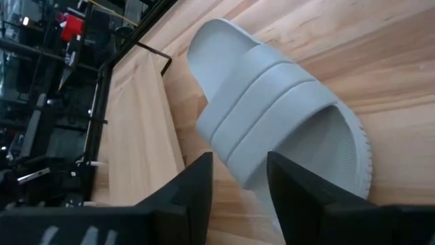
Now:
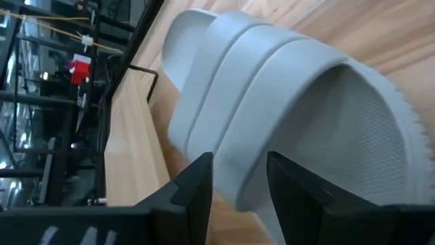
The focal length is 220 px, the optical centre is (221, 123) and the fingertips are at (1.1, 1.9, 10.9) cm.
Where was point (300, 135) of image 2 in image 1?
[294, 143]
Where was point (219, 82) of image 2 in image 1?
[246, 100]
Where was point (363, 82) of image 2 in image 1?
[342, 120]
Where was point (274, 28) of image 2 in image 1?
[292, 69]
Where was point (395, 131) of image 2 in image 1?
[354, 154]
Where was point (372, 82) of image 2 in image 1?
[348, 121]
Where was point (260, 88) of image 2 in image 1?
[276, 111]
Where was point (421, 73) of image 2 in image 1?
[378, 120]
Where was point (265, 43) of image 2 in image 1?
[286, 80]
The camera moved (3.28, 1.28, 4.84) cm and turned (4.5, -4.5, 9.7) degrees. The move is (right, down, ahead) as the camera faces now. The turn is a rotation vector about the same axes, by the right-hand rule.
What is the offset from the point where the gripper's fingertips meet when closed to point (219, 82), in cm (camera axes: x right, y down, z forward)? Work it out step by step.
Match in image 1: (246, 100)
Lens distortion: small
Without the rotation = (246, 100) rotated by (-4.5, 4.5, -9.7) degrees = (261, 112)
Disparity in x = 261 − 219 = 42 px
Pixels from centre = 261 − 221 = 40 px
Depth = (focal length × move right − pixels from centre × move ahead) ÷ disparity = (220 × 3.28 − 40 × 4.84) ÷ 42 = (721.6 − 193.6) ÷ 42 = 528 ÷ 42 = 12.6 cm
Right of the camera = (x − centre x) × depth ÷ focal length = (219 − 221) × 12.6 ÷ 220 = -0.1 cm
Down from the camera = (y − centre y) × depth ÷ focal length = (82 − 123) × 12.6 ÷ 220 = -2.3 cm
Offset = (right, down, depth) − fingertips = (-0.1, -2.3, 12.6) − (1.1, 1.9, 10.9) = (-1.2, -4.2, 1.7) cm
Between the fingers? no
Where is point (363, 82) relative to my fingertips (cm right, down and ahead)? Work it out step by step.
Match in image 1: (342, 120)
Lens distortion: small
Without the rotation = (342, 120) rotated by (-4.5, 4.5, -9.7) degrees = (364, 115)
Disparity in y = 115 − 82 = 33 px
Pixels from centre = 115 − 123 = -8 px
Depth = (focal length × move down − pixels from centre × move ahead) ÷ disparity = (220 × 1.28 − (-8) × 4.84) ÷ 33 = (281.6 − (-38.72)) ÷ 33 = 320.32 ÷ 33 = 9.7 cm
Right of the camera = (x − centre x) × depth ÷ focal length = (363 − 221) × 9.7 ÷ 220 = 6.3 cm
Down from the camera = (y − centre y) × depth ÷ focal length = (82 − 123) × 9.7 ÷ 220 = -1.8 cm
Offset = (right, down, depth) − fingertips = (6.3, -1.8, 9.7) − (1.1, 1.9, 10.9) = (5.2, -3.7, -1.2) cm
Between the fingers? no
